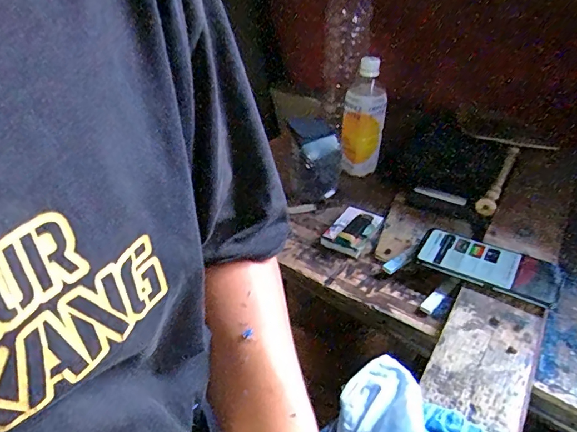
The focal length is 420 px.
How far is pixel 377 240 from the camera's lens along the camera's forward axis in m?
0.639

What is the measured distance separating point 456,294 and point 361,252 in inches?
5.65

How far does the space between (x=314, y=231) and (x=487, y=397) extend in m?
0.340

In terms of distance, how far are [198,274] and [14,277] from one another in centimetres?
11.5

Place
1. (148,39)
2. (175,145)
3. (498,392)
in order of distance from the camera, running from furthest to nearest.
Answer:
(498,392)
(175,145)
(148,39)

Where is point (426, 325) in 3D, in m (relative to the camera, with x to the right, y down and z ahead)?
(0.165, 0.131, 0.507)

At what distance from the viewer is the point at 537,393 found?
443 millimetres

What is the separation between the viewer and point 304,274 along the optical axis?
23.20 inches

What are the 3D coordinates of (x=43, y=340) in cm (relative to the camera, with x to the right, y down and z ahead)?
(-9.1, 4.6, 15.7)

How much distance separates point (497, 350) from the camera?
44.9 cm

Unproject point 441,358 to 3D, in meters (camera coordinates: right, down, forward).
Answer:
(0.162, 0.151, 0.446)

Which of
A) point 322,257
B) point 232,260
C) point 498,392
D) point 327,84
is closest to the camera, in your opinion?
point 232,260

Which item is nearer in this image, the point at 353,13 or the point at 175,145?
the point at 175,145

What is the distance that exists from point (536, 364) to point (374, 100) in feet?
1.452

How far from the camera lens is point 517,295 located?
503 mm

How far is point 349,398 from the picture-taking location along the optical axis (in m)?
0.382

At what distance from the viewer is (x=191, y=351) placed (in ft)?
0.886

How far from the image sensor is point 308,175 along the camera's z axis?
694mm

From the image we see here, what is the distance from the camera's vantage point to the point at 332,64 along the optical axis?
2.564 feet

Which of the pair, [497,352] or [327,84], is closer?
[497,352]

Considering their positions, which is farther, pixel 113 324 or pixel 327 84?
pixel 327 84

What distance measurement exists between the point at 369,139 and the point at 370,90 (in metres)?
0.083

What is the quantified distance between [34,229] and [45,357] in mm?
51
